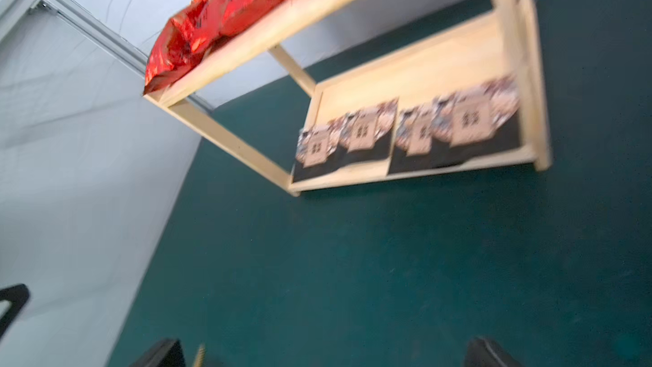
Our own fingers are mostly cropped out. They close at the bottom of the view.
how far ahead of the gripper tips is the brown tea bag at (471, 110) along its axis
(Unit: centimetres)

24.3 centimetres

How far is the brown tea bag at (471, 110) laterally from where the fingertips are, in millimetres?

right 154 millimetres

